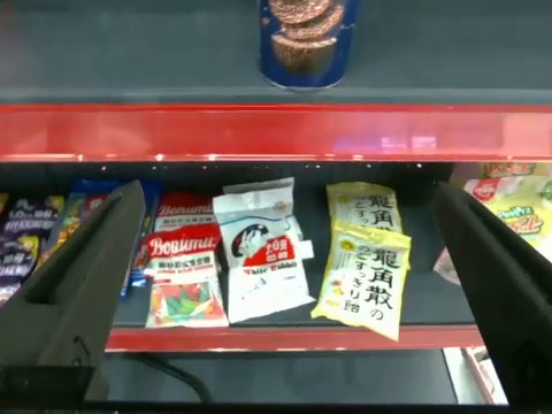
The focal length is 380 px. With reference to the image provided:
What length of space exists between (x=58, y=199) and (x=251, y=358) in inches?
22.41

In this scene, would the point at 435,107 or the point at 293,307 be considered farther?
the point at 293,307

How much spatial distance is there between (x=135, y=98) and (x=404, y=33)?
0.225 m

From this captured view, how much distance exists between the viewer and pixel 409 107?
0.268 meters

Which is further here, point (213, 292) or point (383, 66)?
point (213, 292)

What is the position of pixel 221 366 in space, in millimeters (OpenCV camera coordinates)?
(-133, 386, 913)

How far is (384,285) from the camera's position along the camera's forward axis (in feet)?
2.013

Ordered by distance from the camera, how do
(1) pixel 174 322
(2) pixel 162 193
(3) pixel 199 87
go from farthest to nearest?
(2) pixel 162 193 > (1) pixel 174 322 > (3) pixel 199 87

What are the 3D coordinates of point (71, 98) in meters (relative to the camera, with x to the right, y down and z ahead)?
(-0.142, -0.076, 0.258)

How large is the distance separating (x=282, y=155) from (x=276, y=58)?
0.066 metres

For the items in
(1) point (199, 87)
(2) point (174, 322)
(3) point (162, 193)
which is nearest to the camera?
(1) point (199, 87)

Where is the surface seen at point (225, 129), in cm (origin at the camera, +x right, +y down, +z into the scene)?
(-3.5, -5.4, 26.5)

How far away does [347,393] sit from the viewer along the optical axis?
0.895 meters

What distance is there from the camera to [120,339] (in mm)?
580

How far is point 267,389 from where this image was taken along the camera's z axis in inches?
35.05

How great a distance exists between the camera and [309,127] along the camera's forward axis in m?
0.266

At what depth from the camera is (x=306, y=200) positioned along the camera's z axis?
0.744 m

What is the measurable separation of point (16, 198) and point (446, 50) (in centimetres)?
77.3

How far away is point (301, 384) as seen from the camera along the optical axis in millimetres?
901

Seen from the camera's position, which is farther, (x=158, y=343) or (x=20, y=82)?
(x=158, y=343)

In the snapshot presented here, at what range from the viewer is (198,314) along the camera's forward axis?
58.3 centimetres

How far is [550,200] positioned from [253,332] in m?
0.470

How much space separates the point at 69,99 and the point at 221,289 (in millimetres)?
415
